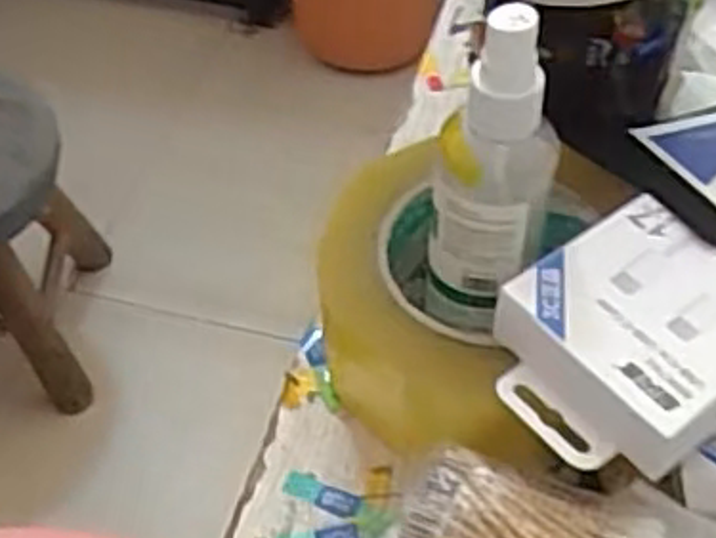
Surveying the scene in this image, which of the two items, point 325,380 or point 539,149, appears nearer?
point 539,149

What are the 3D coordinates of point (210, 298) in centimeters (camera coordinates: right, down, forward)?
(-18.7, 3.7, 142.7)

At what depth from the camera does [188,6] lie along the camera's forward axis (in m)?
1.747

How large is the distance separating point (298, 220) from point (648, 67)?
1049mm

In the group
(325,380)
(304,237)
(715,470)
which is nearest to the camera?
(715,470)

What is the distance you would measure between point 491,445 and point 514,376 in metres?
0.026

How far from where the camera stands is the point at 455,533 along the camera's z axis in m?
0.333

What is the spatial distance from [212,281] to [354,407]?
1069mm

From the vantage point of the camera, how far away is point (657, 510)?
13.30 inches

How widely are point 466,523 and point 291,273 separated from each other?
3.578 ft

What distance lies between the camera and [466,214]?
34.5 centimetres

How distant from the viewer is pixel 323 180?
1443mm

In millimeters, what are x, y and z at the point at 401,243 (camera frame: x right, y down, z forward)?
(17, -10, 407)

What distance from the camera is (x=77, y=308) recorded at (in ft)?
4.526

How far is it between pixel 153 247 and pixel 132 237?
1.32 inches

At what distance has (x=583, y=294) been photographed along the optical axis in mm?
333

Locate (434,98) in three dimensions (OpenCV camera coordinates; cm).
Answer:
(3.5, -7.8, 49.7)

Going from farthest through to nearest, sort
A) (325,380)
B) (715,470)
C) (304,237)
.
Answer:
(304,237) → (325,380) → (715,470)

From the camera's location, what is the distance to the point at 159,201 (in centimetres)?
151.2

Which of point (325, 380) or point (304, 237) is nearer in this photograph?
point (325, 380)

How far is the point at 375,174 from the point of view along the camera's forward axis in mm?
400

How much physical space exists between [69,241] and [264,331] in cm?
26.6
